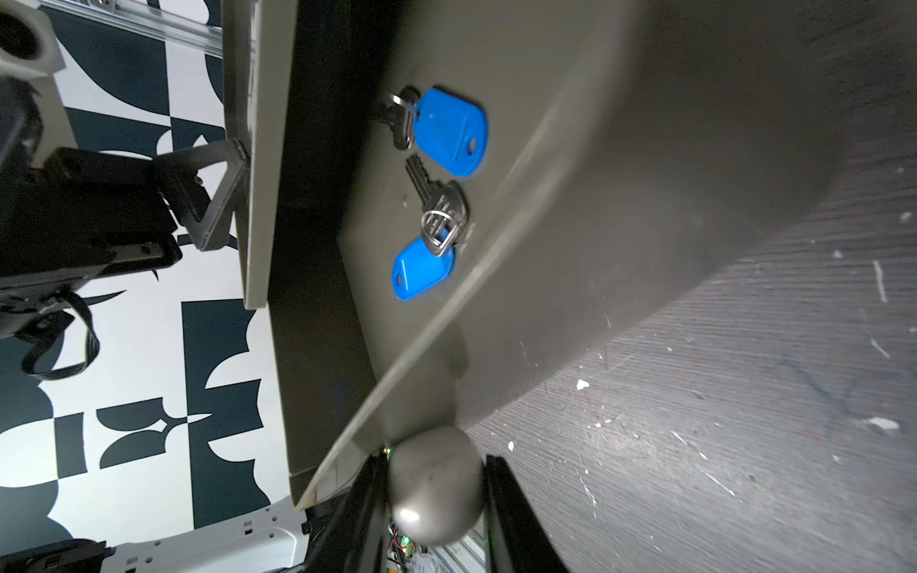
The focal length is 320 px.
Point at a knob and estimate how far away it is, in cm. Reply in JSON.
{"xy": [436, 491], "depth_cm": 8.0}
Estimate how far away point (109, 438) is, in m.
0.562
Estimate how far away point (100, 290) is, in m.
0.556
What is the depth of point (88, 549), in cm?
33.1
